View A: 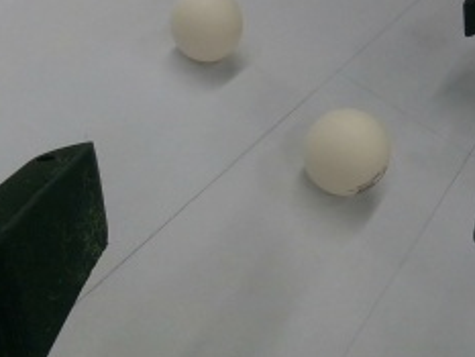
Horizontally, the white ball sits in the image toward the right.
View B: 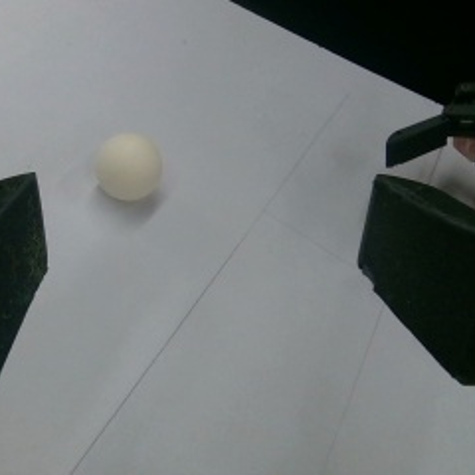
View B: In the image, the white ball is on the left.
